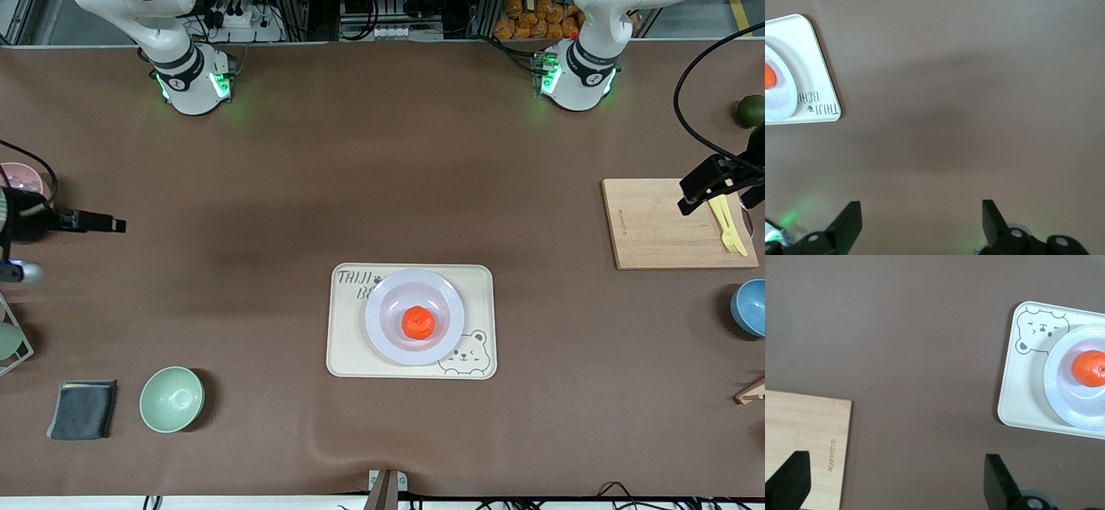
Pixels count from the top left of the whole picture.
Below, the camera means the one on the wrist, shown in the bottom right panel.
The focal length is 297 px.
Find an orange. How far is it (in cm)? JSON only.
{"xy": [1092, 368], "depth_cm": 58.3}
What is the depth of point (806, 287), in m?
0.609
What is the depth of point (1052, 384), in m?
0.632
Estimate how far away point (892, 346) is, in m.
0.621
